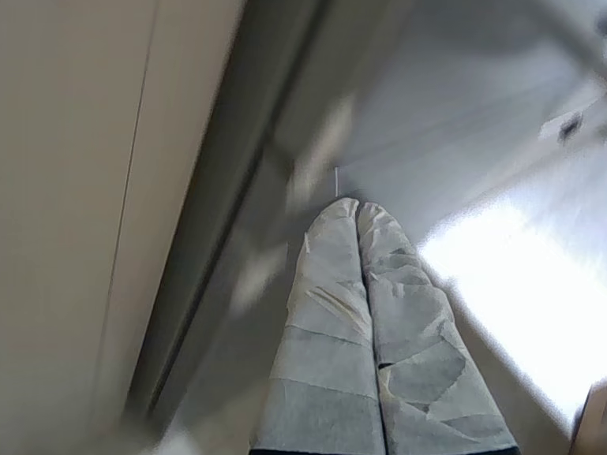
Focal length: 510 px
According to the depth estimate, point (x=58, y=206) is 38.6 centimetres from the camera.
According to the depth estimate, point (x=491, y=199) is 206.3 centimetres from the camera.
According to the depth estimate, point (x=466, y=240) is 184.4 centimetres from the camera.
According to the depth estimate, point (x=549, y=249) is 196.3 centimetres from the camera.
